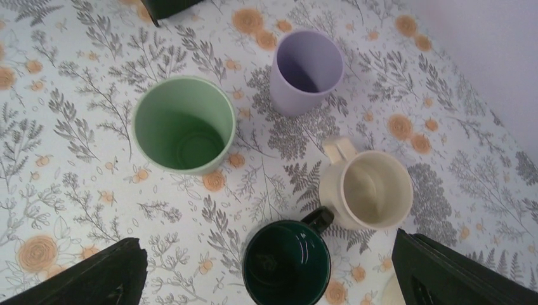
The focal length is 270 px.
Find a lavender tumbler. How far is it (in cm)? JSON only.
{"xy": [307, 71], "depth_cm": 35.9}
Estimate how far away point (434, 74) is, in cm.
44.3
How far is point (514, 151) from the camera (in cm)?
43.6
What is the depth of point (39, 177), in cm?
32.4
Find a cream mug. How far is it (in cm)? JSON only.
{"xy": [365, 182], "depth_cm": 38.2}
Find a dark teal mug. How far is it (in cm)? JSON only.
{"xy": [286, 260], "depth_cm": 34.2}
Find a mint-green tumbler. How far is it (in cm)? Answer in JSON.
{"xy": [184, 115], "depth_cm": 31.0}
